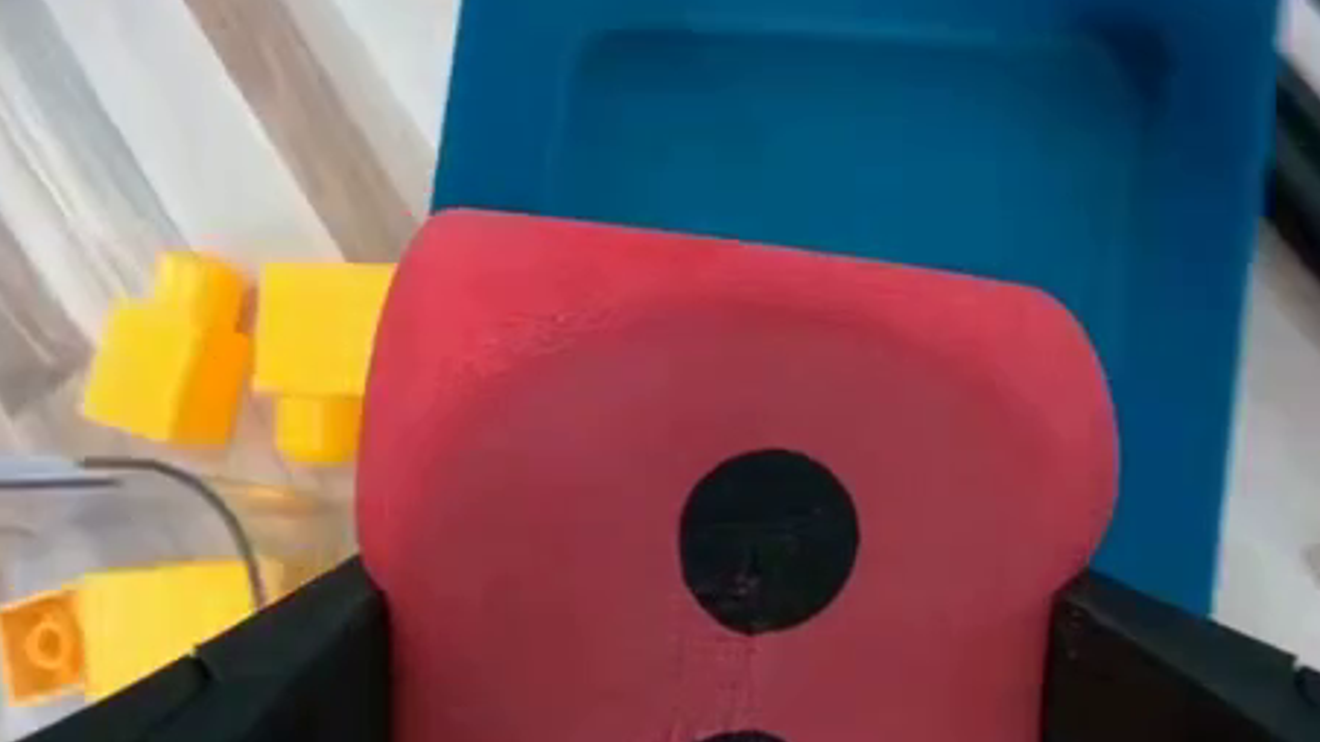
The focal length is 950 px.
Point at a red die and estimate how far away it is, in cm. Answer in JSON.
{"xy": [740, 623], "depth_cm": 9.0}
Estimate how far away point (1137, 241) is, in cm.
26.0
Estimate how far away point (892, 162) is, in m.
0.282
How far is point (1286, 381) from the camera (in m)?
0.257
